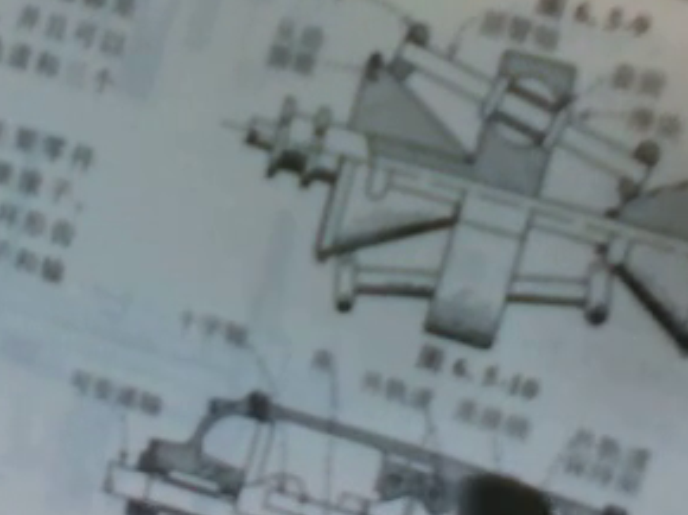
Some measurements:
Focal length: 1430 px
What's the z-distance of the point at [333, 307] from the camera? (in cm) ~10.6 cm
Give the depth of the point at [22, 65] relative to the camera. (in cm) ~11.2 cm
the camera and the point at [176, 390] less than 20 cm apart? yes
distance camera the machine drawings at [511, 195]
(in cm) ~10.3 cm
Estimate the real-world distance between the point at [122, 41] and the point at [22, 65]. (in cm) ~0.9 cm
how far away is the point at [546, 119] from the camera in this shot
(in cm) ~10.2 cm
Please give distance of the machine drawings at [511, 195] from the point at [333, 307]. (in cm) ~1.5 cm
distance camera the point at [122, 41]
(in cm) ~10.9 cm
